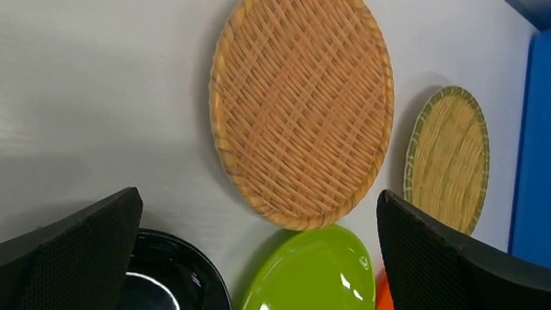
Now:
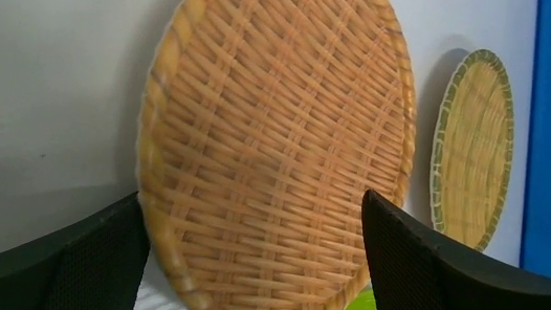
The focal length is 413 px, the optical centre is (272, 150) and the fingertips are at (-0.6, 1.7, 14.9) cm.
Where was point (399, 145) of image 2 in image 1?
[379, 130]
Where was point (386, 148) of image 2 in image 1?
[369, 129]
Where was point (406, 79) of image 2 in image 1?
[388, 83]
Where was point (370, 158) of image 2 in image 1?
[356, 133]
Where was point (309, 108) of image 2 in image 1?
[316, 83]
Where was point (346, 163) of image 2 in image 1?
[338, 130]
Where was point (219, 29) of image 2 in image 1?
[267, 14]
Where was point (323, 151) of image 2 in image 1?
[322, 116]
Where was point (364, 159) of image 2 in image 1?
[351, 132]
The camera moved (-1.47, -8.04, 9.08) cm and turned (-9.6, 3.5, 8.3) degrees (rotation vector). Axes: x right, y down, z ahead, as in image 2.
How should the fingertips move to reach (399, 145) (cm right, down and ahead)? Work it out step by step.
Same point in image 1: (379, 130)
Lens distortion: small
Without the rotation = (379, 130) rotated by (9.6, -3.5, -8.3) degrees = (346, 47)
Parallax in y = 47 − 145 = -98 px
Pixels from centre = 47 − 150 = -103 px
Depth = (focal length × move down − pixels from centre × move ahead) ÷ parallax = (413 × (-8.04) − (-103) × 9.08) ÷ (-98) = (-3320.52 − (-935.24)) ÷ (-98) = -2385.28 ÷ (-98) = 24.3 cm
Right of the camera = (x − centre x) × depth ÷ focal length = (399 − 272) × 24.3 ÷ 413 = 7.5 cm
Down from the camera = (y − centre y) × depth ÷ focal length = (145 − 150) × 24.3 ÷ 413 = -0.3 cm
From the fingertips = (right, down, depth) − fingertips = (7.5, -0.3, 24.3) − (-0.6, 1.7, 14.9) = (8.1, -2.0, 9.4) cm
Between the fingers? no
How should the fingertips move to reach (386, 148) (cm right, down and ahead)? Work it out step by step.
Same point in image 1: (369, 129)
Lens distortion: small
Without the rotation = (369, 129) rotated by (9.6, -3.5, -8.3) degrees = (336, 47)
Parallax in y = 47 − 148 = -101 px
Pixels from centre = 47 − 150 = -103 px
Depth = (focal length × move down − pixels from centre × move ahead) ÷ parallax = (413 × (-8.04) − (-103) × 9.08) ÷ (-101) = (-3320.52 − (-935.24)) ÷ (-101) = -2385.28 ÷ (-101) = 23.6 cm
Right of the camera = (x − centre x) × depth ÷ focal length = (386 − 272) × 23.6 ÷ 413 = 6.5 cm
Down from the camera = (y − centre y) × depth ÷ focal length = (148 − 150) × 23.6 ÷ 413 = -0.1 cm
From the fingertips = (right, down, depth) − fingertips = (6.5, -0.1, 23.6) − (-0.6, 1.7, 14.9) = (7.1, -1.8, 8.7) cm
Between the fingers? no
